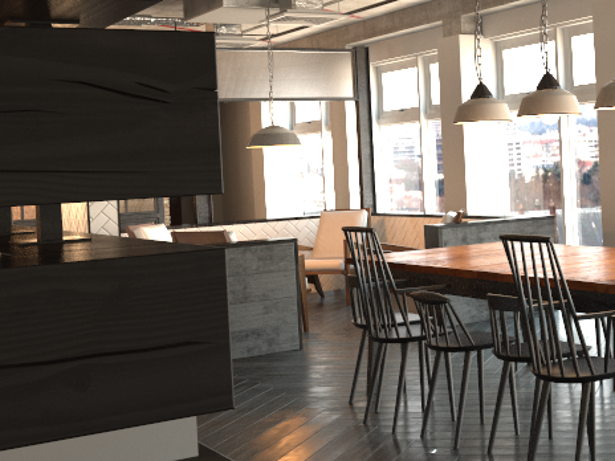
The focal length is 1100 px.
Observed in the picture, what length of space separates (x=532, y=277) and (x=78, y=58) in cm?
338

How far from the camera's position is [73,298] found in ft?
6.45

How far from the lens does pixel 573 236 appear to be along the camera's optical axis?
10.7 metres

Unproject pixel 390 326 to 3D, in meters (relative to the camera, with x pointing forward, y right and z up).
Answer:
(5.93, 0.45, -0.51)

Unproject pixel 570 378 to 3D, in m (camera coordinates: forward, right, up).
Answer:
(4.23, 1.02, -0.58)

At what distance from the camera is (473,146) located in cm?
1156

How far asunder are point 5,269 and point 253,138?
27.2ft

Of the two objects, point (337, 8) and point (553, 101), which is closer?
point (553, 101)

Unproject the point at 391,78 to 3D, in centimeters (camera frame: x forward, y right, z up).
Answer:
(1397, 106, 191)

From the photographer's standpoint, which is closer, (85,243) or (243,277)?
(85,243)

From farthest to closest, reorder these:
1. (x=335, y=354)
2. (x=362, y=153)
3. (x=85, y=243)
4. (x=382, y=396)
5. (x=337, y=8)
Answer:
(x=362, y=153), (x=337, y=8), (x=335, y=354), (x=382, y=396), (x=85, y=243)

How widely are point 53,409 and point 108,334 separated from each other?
0.14 m

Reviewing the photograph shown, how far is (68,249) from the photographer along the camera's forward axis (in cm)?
231

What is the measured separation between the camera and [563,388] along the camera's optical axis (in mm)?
6214

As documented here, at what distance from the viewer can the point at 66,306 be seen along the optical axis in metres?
1.96

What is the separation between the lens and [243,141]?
18294 millimetres

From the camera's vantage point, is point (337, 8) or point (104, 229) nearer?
point (104, 229)

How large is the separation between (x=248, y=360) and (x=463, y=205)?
165 inches

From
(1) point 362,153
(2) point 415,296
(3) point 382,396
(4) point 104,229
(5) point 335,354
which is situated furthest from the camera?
(1) point 362,153

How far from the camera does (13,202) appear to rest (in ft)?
6.31

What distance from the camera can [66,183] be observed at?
1.95 metres

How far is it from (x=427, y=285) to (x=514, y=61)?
19.7 feet

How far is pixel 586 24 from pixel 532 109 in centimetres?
501
